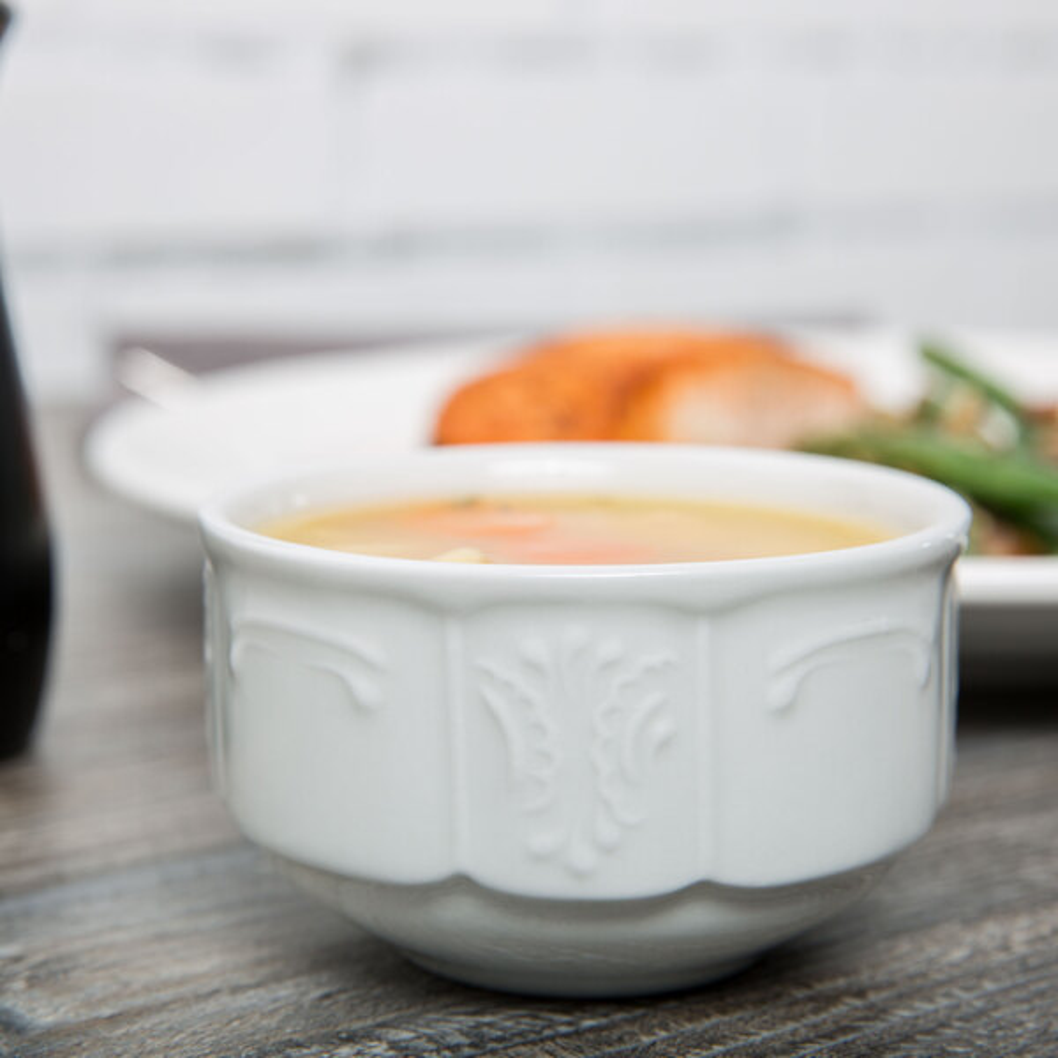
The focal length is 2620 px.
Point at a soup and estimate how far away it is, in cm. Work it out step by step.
Location: (573, 531)
Edge pixels: (261, 531), (886, 531)
Span in pixels = 886 - 261 = 625 px
True span ≈ 8.5 cm
Distance = focal length · true span / span in pixels = 2620 · 8.5 / 625 = 35.6 cm
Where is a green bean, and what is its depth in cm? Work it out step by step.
Location: (958, 468)
Edge pixels: (813, 443), (1057, 494)
Span in pixels = √((1057 - 813)² + (494 - 443)²) = 249 px
True span ≈ 4.7 cm
Distance = focal length · true span / span in pixels = 2620 · 4.7 / 249 = 49.5 cm
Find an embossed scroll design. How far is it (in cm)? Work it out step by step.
Location: (579, 739)
Edge pixels: (575, 626), (584, 873)
Span in pixels = √((584 - 575)² + (873 - 626)²) = 247 px
True span ≈ 2.9 cm
Distance = focal length · true span / span in pixels = 2620 · 2.9 / 247 = 30.8 cm
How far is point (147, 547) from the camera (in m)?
0.57
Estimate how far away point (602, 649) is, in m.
0.31
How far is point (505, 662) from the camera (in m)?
0.31
